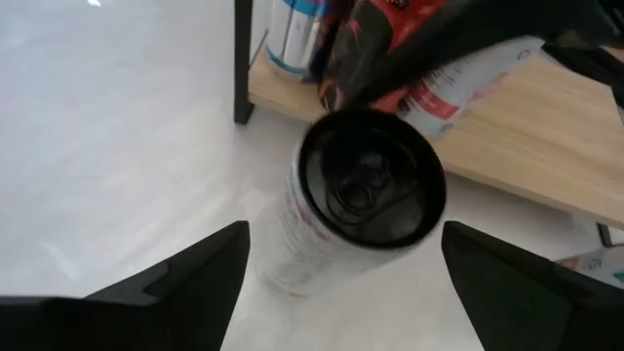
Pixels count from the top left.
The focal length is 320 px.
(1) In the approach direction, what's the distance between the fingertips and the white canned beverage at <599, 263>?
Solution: It's 2.4 in.
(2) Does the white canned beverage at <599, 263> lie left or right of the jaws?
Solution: The answer is right.
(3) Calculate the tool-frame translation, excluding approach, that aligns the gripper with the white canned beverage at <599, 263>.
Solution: Go 6.2 in right and 2.1 in down.
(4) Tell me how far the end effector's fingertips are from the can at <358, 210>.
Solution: 0.5 in, roughly.
